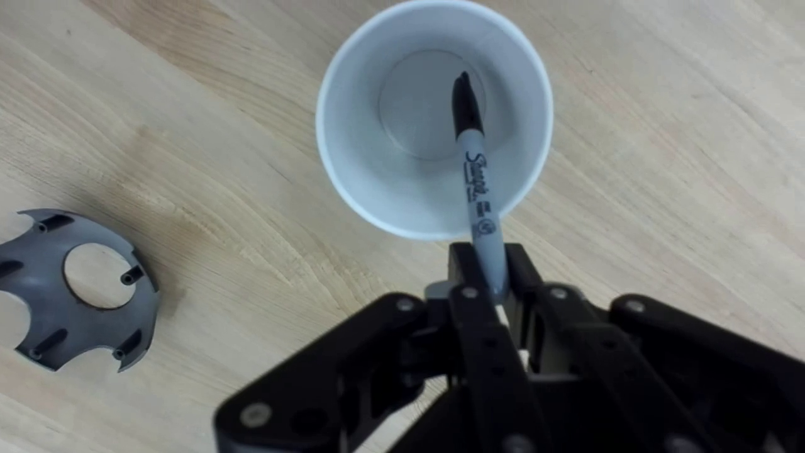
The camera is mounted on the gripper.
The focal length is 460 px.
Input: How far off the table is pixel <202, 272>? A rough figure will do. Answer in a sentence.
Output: Measured up from the table, pixel <202, 272> is at 0.00 m.
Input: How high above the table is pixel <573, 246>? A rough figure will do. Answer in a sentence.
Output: Pixel <573, 246> is 0.00 m above the table.
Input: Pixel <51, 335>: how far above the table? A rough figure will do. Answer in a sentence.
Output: Relative to the table, the height of pixel <51, 335> is 0.02 m.
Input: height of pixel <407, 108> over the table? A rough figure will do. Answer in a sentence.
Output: Pixel <407, 108> is 0.02 m above the table.
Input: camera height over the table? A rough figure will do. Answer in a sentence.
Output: The camera is 0.28 m above the table.
